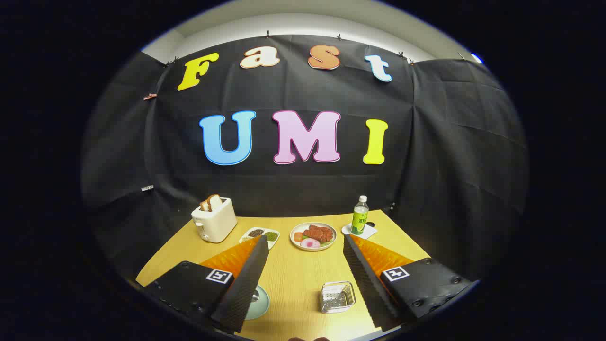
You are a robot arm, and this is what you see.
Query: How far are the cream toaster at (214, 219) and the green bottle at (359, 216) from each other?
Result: About 590 mm
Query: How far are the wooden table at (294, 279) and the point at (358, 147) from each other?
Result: About 804 mm
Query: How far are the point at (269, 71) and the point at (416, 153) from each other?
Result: About 1119 mm
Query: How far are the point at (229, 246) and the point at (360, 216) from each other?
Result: About 567 mm
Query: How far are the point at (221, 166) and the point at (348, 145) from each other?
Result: About 721 mm
